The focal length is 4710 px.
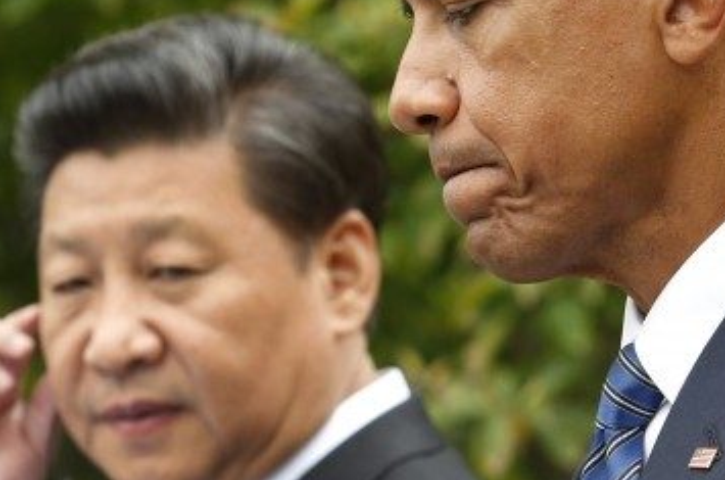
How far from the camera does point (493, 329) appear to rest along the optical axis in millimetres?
9486

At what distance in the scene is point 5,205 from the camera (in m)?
13.8

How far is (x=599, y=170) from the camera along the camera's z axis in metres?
4.30

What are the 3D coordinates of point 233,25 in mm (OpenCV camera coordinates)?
(-205, -341, 7493)

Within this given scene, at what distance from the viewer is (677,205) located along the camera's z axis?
14.2 feet

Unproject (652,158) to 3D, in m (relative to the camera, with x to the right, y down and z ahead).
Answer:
(0.26, -0.07, 4.30)

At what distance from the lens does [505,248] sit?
14.5ft

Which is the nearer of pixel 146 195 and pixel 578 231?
pixel 578 231

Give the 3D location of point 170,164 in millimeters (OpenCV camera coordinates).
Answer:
(-287, -113, 7034)

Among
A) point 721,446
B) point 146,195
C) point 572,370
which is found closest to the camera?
point 721,446

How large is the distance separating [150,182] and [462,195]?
263 cm

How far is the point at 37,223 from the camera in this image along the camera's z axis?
24.2 feet

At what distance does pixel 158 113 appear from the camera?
23.4 feet

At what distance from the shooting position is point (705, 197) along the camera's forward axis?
4323 millimetres

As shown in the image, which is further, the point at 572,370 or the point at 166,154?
the point at 572,370

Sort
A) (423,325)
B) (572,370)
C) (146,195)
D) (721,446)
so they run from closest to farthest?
(721,446), (146,195), (572,370), (423,325)

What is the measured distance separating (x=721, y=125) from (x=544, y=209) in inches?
7.3

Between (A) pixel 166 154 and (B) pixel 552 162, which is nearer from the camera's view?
(B) pixel 552 162

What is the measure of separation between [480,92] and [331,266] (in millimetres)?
2939

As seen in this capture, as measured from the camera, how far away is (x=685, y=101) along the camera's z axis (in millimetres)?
4282

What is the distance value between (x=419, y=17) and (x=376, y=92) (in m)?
5.49

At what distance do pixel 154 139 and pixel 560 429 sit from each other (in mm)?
2402

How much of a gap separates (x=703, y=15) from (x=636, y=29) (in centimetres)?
6
